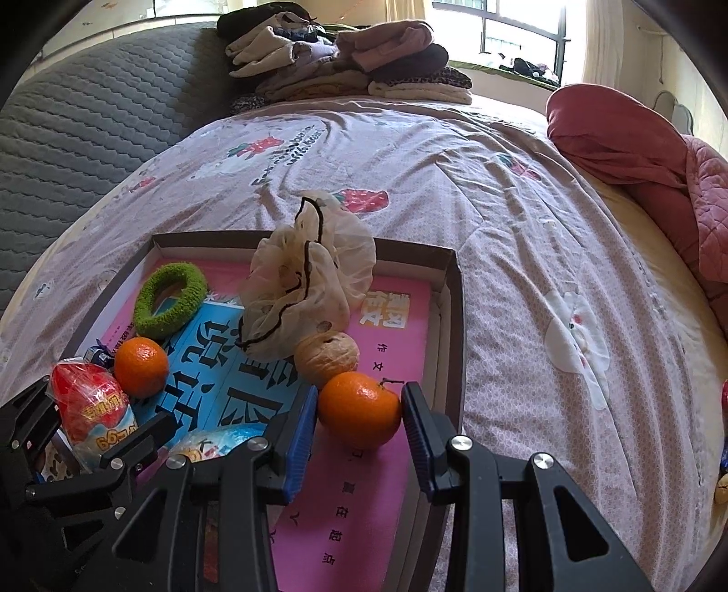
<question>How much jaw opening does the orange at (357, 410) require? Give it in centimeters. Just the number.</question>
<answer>3.5</answer>
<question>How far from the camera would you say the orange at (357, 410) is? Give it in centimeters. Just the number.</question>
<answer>10.2</answer>
